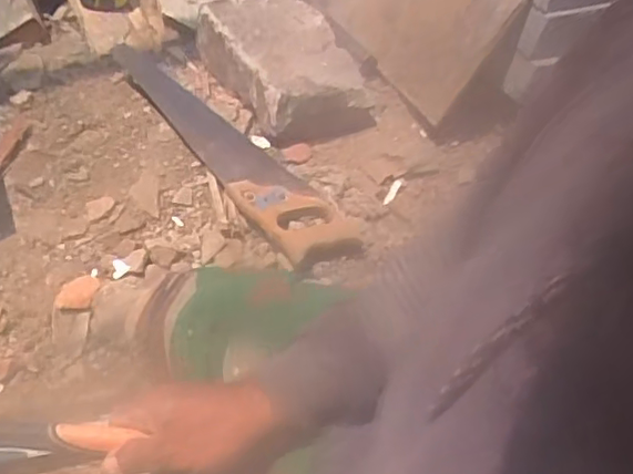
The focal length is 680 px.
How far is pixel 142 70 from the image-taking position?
1212mm

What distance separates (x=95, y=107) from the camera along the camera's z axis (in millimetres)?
1154

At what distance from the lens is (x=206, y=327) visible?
607 millimetres

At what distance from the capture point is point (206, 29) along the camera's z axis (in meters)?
1.180

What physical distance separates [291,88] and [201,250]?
29.2 cm

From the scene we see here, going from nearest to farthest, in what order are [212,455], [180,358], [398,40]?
[212,455]
[180,358]
[398,40]

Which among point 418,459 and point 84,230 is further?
point 84,230

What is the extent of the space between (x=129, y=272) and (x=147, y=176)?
19.5 centimetres

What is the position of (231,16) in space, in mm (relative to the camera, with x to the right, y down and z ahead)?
(-149, -382, 1176)

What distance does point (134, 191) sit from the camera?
100.5cm

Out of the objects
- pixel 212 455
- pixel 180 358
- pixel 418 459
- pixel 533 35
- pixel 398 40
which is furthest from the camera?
pixel 398 40

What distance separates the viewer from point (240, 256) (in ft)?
3.205

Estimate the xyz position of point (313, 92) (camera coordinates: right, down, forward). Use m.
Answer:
(-0.007, -0.226, 1.070)

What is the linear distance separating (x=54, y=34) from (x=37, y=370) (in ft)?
2.792

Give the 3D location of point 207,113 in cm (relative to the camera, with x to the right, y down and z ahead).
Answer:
(-18.5, -20.9, 114.3)

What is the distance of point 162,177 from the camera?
3.399 ft

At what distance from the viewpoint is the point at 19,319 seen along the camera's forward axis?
86.4cm

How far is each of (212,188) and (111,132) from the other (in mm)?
212

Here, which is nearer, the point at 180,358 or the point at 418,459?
the point at 418,459

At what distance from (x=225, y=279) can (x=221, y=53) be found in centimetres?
63.5

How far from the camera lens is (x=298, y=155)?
3.668ft

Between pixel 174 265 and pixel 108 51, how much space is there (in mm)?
558
